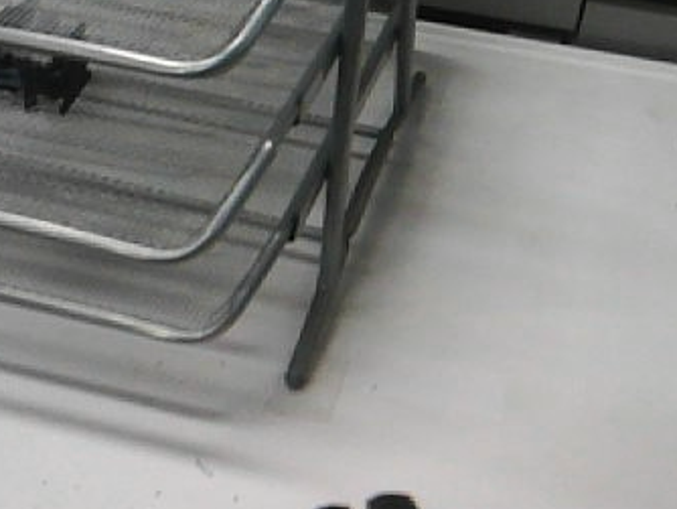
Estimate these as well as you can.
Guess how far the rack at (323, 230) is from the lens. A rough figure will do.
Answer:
Estimated at 473mm.
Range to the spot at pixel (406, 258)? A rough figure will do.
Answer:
It's about 525mm away.
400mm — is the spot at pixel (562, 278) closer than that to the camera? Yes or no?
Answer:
No
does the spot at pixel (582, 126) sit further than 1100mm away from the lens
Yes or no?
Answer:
No
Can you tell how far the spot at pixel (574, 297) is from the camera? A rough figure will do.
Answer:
Depth: 507mm.
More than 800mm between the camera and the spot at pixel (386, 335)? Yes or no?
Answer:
No
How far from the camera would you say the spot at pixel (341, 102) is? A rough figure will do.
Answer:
Approximately 444mm.
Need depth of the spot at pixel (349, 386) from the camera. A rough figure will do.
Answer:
It's about 454mm away.
